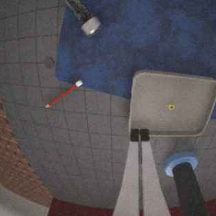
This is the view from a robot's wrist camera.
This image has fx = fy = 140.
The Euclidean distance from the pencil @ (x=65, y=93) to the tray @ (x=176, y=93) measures 19.8 centimeters.
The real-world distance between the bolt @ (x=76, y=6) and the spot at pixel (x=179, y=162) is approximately 37.7 centimeters.
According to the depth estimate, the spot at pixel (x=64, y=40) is 20.7 centimeters from the camera.
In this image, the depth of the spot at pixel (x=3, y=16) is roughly 19.5 centimeters.
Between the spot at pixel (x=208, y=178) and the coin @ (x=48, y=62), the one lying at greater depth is the spot at pixel (x=208, y=178).
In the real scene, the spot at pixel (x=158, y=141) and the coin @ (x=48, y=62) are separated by 27.1 centimeters, point to point.
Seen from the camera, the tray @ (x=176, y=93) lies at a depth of 21.9 centimeters.
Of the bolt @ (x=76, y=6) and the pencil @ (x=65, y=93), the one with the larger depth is the pencil.
